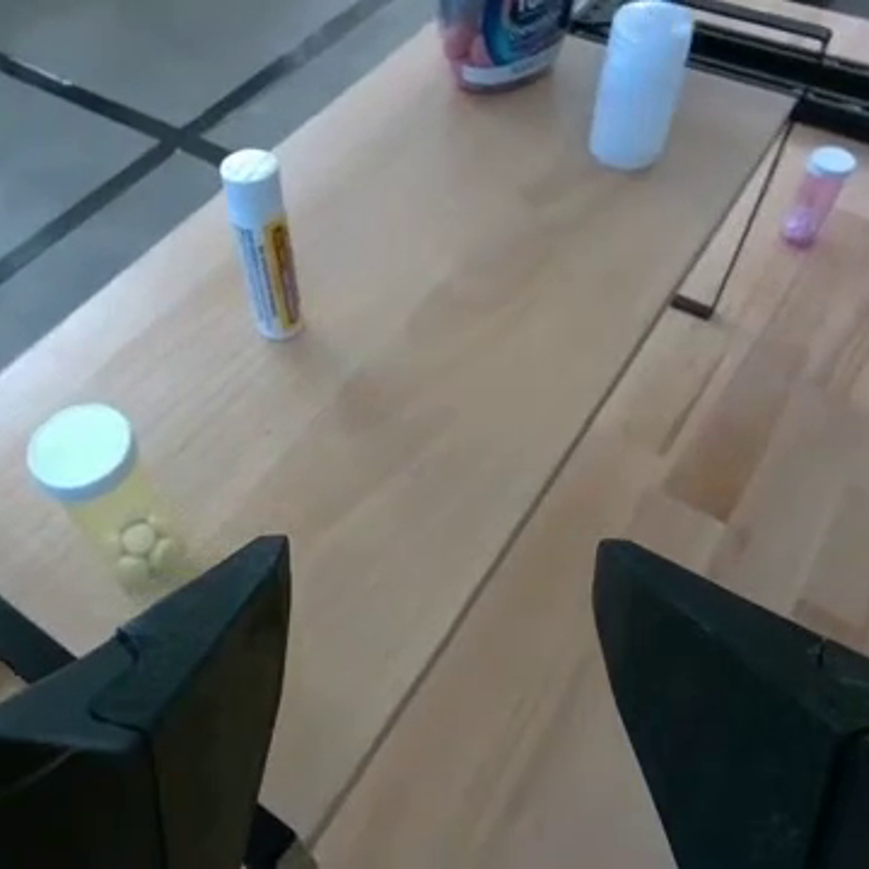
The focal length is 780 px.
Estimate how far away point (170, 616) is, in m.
0.078
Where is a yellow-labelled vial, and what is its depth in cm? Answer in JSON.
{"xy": [249, 170], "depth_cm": 24.5}
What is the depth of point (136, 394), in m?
0.288
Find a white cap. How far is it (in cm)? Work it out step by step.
Position in the image: (83, 442)
Edges: (27, 463), (134, 442)
Size in pixels = sqrt((134 - 27)**2 + (463 - 442)**2) = 109 px
Actual size ~ 2.7 cm
Depth = focal length * actual size / size in pixels = 780 * 2.7 / 109 = 19.3 cm
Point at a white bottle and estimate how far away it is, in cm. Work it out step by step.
Position in the image: (648, 44)
Edges: (603, 76), (678, 93)
Size in pixels = sqrt((678 - 603)**2 + (93 - 76)**2) = 77 px
Actual size ~ 3.2 cm
Depth = focal length * actual size / size in pixels = 780 * 3.2 / 77 = 32.4 cm
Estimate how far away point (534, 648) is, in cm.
37.7
